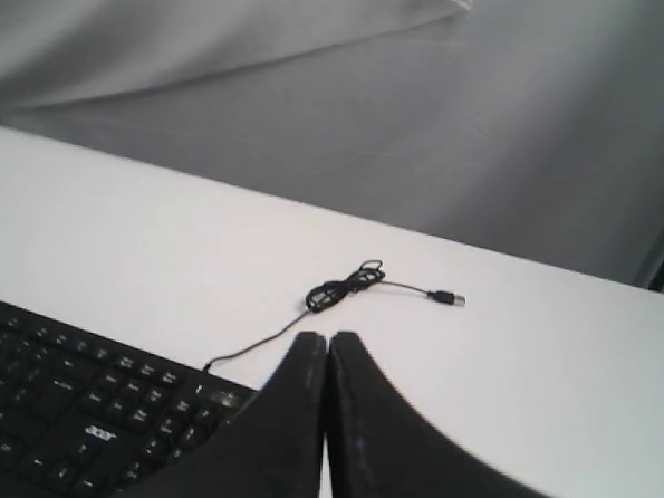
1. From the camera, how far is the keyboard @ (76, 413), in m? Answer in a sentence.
The z-distance from the camera to the keyboard is 0.384 m.
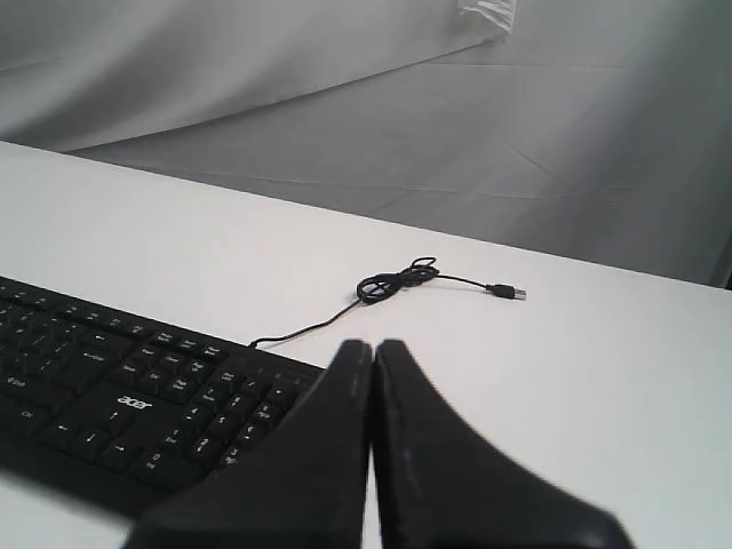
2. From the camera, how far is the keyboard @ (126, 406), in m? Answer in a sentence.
The z-distance from the camera to the keyboard is 0.336 m.
